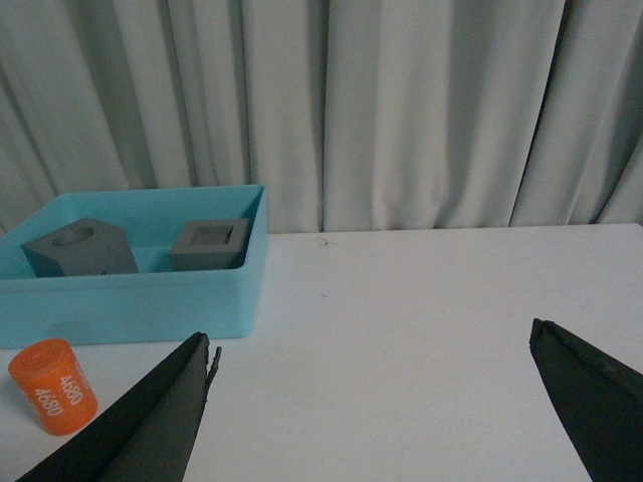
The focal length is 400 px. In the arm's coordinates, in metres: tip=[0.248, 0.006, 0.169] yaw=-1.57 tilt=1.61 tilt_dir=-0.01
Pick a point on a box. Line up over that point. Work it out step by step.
Box: pixel (224, 315)
Spot straight below the gripper: below the image
Gap right in the image ≈ -0.126 m
Gap up in the image ≈ 0.291 m
Image right, in the arm's axes = (cos(yaw), sin(yaw)) = (cos(-1.57), sin(-1.57)) = (0.001, -1.000)
Image up, in the arm's axes = (-sin(yaw), cos(yaw)) = (1.000, 0.001)
Move = gap right · image right + gap up · image up = -0.126 · (0.001, -1.000) + 0.291 · (1.000, 0.001) = (0.291, 0.126) m
Goal = tip + move = (0.248, 0.006) + (0.291, 0.126) = (0.539, 0.132) m
Length of the move = √(0.291² + 0.126²) = 0.317 m
Lined up before the move (within 0.02 m)? 0.317 ≥ 0.02, so no
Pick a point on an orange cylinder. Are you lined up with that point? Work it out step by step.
Orange cylinder: pixel (45, 371)
Spot straight below the gripper: below the image
Gap right in the image ≈ -0.249 m
Gap up in the image ≈ 0.172 m
Image right, in the arm's axes = (cos(yaw), sin(yaw)) = (cos(-1.57), sin(-1.57)) = (0.001, -1.000)
Image up, in the arm's axes = (-sin(yaw), cos(yaw)) = (1.000, 0.001)
Move = gap right · image right + gap up · image up = -0.249 · (0.001, -1.000) + 0.172 · (1.000, 0.001) = (0.172, 0.249) m
Goal = tip + move = (0.248, 0.006) + (0.172, 0.249) = (0.420, 0.255) m
Length of the move = √(0.172² + 0.249²) = 0.303 m
Lined up (within 0.02 m)? 0.303 ≥ 0.02, so no
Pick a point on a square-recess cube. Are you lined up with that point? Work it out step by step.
Square-recess cube: pixel (208, 245)
Spot straight below the gripper: below the image
Gap right in the image ≈ -0.155 m
Gap up in the image ≈ 0.368 m
Image right, in the arm's axes = (cos(yaw), sin(yaw)) = (cos(-1.57), sin(-1.57)) = (0.001, -1.000)
Image up, in the arm's axes = (-sin(yaw), cos(yaw)) = (1.000, 0.001)
Move = gap right · image right + gap up · image up = -0.155 · (0.001, -1.000) + 0.368 · (1.000, 0.001) = (0.368, 0.155) m
Goal = tip + move = (0.248, 0.006) + (0.368, 0.155) = (0.616, 0.161) m
Length of the move = √(0.368² + 0.155²) = 0.399 m
Lined up (within 0.02 m)? 0.399 ≥ 0.02, so no
